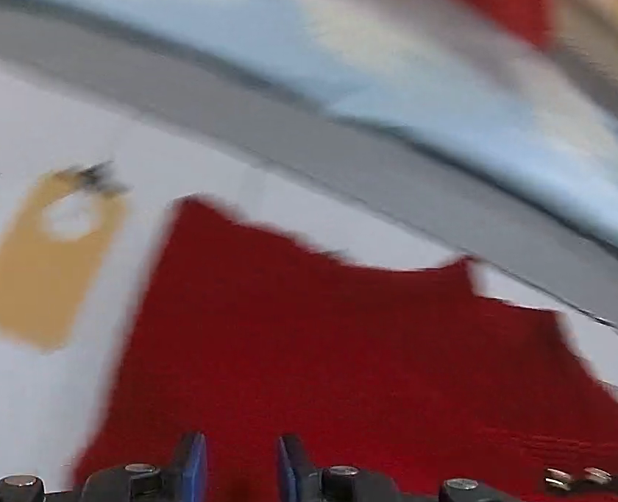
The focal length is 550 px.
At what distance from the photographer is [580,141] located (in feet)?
2.057

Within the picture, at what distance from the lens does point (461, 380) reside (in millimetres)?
322

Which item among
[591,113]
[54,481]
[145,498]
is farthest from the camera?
[591,113]

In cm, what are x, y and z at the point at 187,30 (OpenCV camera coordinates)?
(-9.9, -19.2, 43.9)

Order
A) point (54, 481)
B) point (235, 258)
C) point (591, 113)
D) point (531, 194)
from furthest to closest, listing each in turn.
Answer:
1. point (591, 113)
2. point (531, 194)
3. point (235, 258)
4. point (54, 481)

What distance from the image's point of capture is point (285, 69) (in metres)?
0.461

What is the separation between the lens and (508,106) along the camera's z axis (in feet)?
1.927

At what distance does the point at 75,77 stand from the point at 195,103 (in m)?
0.093

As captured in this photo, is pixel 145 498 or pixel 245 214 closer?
pixel 145 498

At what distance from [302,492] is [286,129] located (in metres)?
0.356

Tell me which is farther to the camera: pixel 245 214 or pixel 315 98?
pixel 315 98

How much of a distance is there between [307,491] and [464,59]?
58.1 centimetres

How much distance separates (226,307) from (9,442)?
0.123m

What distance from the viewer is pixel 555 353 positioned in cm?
37.7

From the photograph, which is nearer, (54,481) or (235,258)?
(54,481)

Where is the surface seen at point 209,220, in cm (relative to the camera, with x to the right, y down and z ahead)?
(-5.3, -1.7, 29.3)

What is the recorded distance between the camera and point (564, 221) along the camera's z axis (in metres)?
0.538

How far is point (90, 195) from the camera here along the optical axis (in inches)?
12.17

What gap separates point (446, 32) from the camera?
1.878ft

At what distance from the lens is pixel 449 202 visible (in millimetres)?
463

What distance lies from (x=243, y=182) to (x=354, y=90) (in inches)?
6.84

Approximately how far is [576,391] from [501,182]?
22.3cm

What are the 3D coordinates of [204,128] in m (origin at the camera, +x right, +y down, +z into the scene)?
(-0.074, -0.090, 0.389)
